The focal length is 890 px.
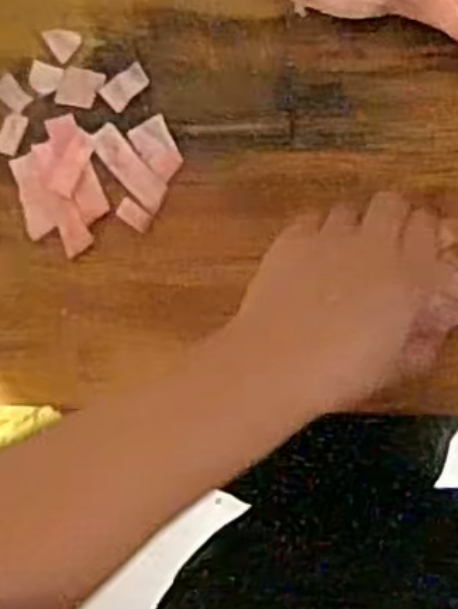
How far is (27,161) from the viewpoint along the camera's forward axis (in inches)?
20.64

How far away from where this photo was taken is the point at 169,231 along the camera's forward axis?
0.516 meters

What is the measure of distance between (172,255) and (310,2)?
0.160m

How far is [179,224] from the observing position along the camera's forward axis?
0.515 metres

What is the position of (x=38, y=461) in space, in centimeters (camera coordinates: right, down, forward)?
(-7.6, 6.3, 37.0)

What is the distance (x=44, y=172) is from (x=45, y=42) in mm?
73

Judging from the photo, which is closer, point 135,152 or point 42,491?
point 42,491

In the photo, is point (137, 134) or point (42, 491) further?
point (137, 134)

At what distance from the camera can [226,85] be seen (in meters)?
0.505

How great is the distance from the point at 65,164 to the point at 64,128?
0.80 inches

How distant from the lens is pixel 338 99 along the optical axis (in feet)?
1.621

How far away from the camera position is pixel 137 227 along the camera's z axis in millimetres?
517

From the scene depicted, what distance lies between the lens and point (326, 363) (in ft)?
1.408

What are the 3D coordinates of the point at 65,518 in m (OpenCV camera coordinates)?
(-0.063, 0.083, 0.357)

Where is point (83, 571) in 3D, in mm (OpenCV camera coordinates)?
(-54, 101, 346)

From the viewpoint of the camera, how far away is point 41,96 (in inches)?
20.48

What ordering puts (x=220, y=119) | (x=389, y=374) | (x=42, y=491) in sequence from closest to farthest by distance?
(x=42, y=491) → (x=389, y=374) → (x=220, y=119)

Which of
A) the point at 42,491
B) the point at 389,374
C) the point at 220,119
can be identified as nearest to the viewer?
the point at 42,491

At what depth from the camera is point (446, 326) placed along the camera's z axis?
1.601 feet

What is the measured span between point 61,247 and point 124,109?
0.285ft

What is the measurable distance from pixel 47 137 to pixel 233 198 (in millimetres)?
112

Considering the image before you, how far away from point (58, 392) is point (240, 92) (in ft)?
0.663

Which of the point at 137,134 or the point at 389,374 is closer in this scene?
the point at 389,374
